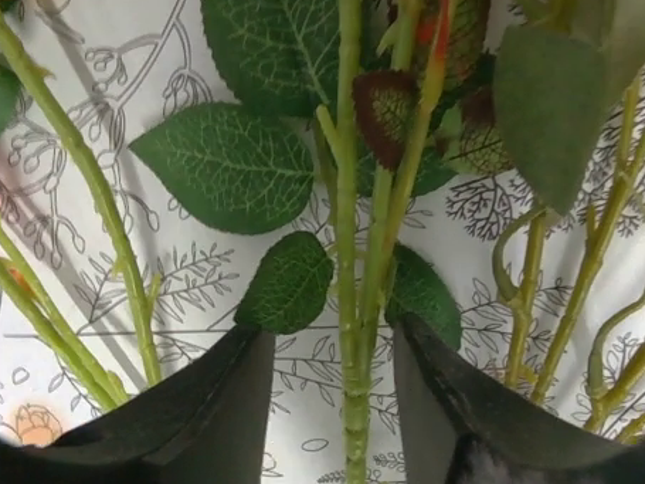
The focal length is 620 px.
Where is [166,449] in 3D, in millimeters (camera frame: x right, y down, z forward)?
(-17, 23, 67)

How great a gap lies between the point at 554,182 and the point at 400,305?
0.189 ft

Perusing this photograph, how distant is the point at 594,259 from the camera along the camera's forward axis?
13.7cm

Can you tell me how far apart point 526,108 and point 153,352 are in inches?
4.65

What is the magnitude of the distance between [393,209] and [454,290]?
0.032m

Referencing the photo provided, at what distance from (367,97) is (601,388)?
0.309 ft

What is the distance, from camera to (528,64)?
96 mm

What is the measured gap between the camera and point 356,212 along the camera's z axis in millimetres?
140

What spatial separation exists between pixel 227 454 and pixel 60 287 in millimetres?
102

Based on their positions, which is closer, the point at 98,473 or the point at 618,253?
the point at 98,473

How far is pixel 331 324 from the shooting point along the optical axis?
159mm

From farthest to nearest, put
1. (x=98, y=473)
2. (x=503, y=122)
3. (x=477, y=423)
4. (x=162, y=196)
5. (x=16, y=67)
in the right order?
(x=162, y=196), (x=16, y=67), (x=503, y=122), (x=477, y=423), (x=98, y=473)

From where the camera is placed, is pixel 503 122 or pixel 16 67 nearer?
pixel 503 122

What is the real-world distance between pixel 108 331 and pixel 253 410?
77mm

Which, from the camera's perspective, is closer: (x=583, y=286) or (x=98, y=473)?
(x=98, y=473)

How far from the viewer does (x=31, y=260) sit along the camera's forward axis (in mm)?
171

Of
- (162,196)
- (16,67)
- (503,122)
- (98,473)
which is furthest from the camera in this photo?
(162,196)

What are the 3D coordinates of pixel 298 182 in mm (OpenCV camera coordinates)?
(-5, -14, 142)

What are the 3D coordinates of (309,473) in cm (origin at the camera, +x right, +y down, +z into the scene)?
(-0.4, 6.6, 17.6)

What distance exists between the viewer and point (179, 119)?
141 millimetres

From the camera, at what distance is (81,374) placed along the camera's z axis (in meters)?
0.169

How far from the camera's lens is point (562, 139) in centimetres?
9.6

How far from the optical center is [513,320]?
0.147 metres
